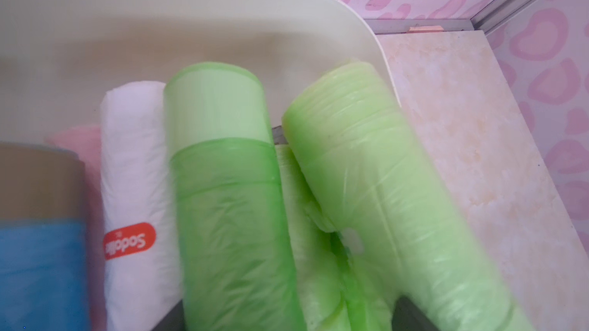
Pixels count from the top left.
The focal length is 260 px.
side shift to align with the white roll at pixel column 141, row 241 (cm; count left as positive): +5.7
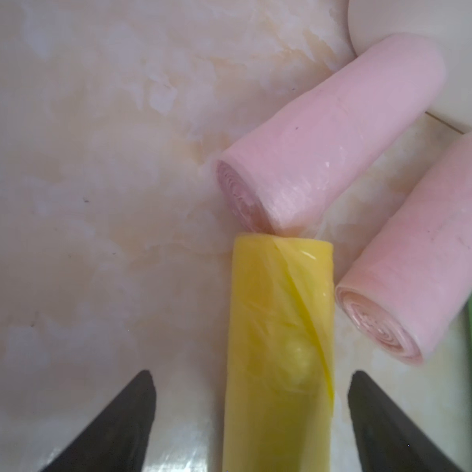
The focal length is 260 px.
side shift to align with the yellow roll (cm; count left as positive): -1.1
